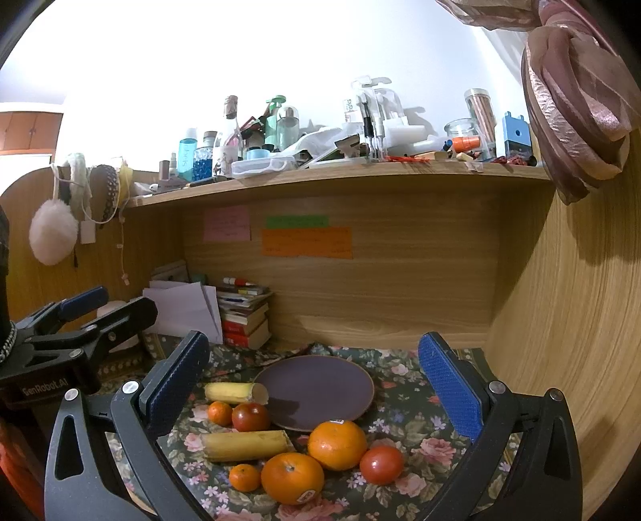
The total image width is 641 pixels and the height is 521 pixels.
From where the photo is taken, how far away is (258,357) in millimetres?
476

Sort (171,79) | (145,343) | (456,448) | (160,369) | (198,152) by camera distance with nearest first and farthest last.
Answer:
1. (160,369)
2. (456,448)
3. (198,152)
4. (145,343)
5. (171,79)

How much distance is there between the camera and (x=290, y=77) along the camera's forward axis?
478 mm

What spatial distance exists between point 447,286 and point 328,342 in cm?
29.0

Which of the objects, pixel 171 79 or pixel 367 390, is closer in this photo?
pixel 367 390

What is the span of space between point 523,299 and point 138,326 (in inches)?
18.61

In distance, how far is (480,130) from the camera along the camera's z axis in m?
0.276

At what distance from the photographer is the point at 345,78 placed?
0.443m

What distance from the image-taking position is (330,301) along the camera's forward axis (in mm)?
535

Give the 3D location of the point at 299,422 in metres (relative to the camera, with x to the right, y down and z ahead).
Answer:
(-0.019, 0.216, 0.294)

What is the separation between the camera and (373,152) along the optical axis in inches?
10.44

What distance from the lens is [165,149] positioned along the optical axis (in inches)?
24.84

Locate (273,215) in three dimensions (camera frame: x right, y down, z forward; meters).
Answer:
(-0.089, -0.114, 0.541)

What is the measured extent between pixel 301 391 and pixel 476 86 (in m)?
0.719

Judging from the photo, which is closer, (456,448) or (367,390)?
(456,448)

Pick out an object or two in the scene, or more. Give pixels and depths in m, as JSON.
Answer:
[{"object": "dark purple plate", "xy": [316, 391], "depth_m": 0.369}]

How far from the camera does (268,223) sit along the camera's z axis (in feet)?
1.800

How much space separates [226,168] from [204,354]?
332mm
